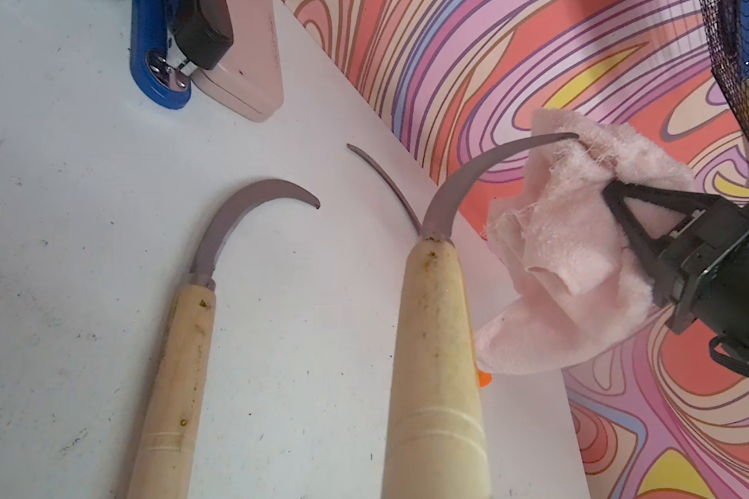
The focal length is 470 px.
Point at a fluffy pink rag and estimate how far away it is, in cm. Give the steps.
Location: (553, 231)
Endpoints: (532, 372), (615, 125)
Apparent size = sqrt((615 - 532)^2 + (372 - 125)^2) = 261 px
Physical size ≈ 19.3 cm
Depth = focal length * physical size / apparent size = 470 * 19.3 / 261 = 34.8 cm
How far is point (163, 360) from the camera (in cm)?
22.7
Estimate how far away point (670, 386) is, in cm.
83.2
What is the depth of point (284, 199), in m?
0.374
